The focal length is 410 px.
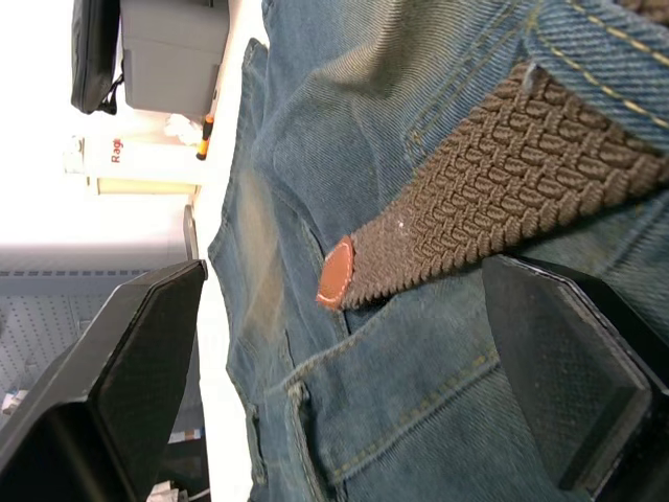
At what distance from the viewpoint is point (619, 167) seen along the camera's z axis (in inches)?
2.73

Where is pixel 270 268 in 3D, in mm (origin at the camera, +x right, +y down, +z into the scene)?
(-45, 15, 283)

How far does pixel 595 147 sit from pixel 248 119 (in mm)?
311

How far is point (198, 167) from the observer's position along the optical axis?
660mm

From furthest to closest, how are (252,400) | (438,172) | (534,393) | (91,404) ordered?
(252,400)
(438,172)
(534,393)
(91,404)

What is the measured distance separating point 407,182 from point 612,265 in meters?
0.066

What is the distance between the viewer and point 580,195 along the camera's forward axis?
0.075 meters

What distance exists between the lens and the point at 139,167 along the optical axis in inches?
25.10

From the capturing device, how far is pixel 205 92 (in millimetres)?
589

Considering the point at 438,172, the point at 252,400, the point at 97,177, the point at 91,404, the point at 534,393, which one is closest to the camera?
the point at 91,404

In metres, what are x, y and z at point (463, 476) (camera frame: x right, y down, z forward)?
(0.033, 0.059, 0.103)

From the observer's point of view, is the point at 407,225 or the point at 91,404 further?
the point at 407,225

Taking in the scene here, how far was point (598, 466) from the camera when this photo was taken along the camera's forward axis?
60 millimetres

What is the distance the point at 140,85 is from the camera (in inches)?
22.04

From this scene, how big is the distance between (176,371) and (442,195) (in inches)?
2.93

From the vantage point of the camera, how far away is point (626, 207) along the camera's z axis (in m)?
0.072

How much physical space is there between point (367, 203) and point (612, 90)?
0.307 ft

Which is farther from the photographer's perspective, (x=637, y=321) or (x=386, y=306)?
(x=386, y=306)

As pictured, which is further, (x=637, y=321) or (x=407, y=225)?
(x=407, y=225)

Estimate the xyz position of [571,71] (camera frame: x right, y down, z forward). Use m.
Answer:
(0.042, -0.031, 0.072)

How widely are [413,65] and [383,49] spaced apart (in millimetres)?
13

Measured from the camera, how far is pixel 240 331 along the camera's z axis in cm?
35.9

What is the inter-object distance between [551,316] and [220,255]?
415 millimetres
